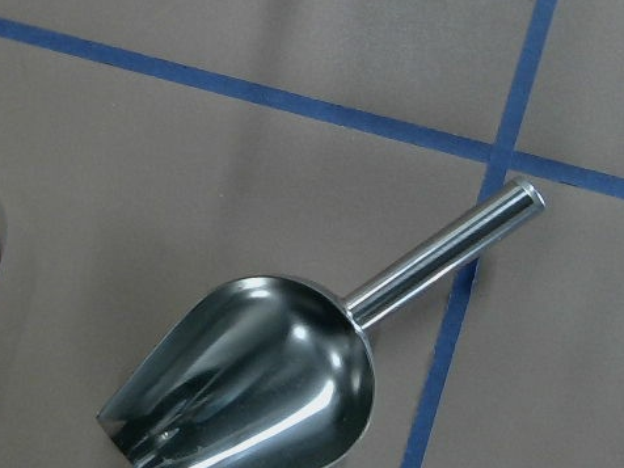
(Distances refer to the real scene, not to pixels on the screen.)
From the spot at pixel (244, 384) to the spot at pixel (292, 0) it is 0.197m.
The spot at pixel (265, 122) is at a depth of 0.317m.
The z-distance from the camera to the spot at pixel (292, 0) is 0.319m.
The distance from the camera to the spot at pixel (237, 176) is 0.317m.
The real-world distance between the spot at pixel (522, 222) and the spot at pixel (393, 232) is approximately 0.071m.
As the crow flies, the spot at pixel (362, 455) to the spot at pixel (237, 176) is 0.159m.
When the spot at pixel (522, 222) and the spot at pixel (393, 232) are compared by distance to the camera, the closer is the spot at pixel (522, 222).
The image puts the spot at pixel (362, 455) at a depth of 0.311m.
